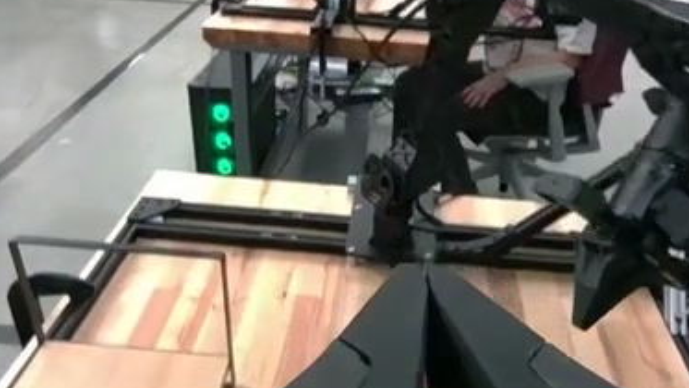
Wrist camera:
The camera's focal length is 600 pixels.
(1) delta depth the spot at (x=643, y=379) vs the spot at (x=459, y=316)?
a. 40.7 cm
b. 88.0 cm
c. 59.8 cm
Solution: c. 59.8 cm
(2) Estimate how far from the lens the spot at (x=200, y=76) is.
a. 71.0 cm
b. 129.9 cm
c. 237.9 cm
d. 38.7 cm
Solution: c. 237.9 cm
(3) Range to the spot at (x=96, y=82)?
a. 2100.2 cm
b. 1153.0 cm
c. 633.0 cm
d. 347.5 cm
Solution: d. 347.5 cm
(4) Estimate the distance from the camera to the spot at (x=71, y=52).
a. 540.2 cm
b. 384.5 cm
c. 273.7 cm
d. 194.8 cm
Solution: b. 384.5 cm
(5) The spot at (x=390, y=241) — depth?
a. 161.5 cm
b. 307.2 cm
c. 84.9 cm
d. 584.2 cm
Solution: c. 84.9 cm
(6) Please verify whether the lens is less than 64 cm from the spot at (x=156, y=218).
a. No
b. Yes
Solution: a. No
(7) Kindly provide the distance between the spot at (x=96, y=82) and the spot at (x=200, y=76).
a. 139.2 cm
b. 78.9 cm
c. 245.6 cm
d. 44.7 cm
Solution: a. 139.2 cm
